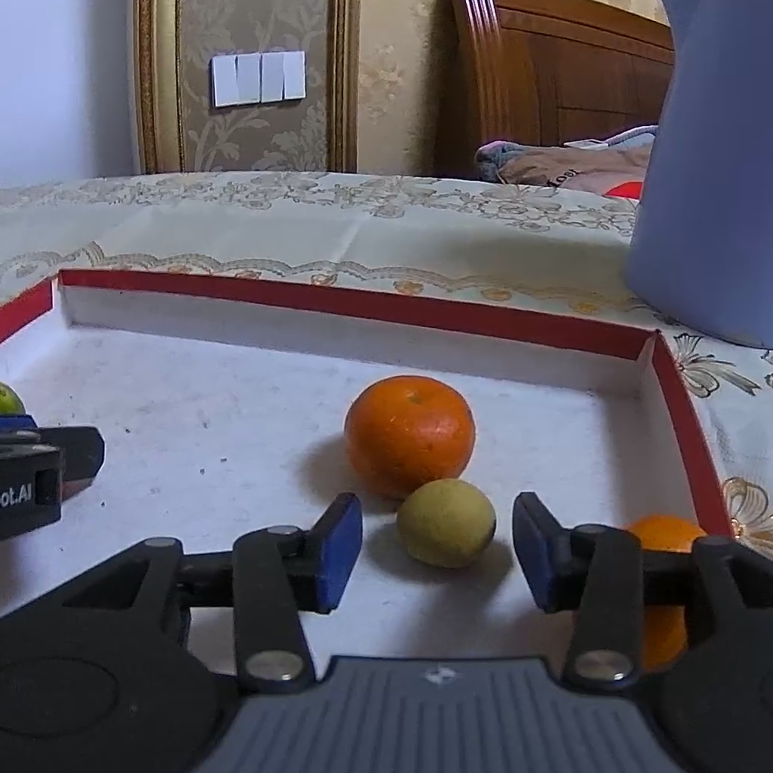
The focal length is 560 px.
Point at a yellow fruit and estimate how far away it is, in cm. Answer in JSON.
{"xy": [446, 522], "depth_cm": 15.4}
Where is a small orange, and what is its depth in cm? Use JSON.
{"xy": [668, 534], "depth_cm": 12.5}
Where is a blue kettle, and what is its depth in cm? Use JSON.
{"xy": [756, 157], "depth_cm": 26.6}
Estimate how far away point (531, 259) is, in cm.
38.9
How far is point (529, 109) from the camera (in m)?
1.146
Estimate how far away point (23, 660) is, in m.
0.046
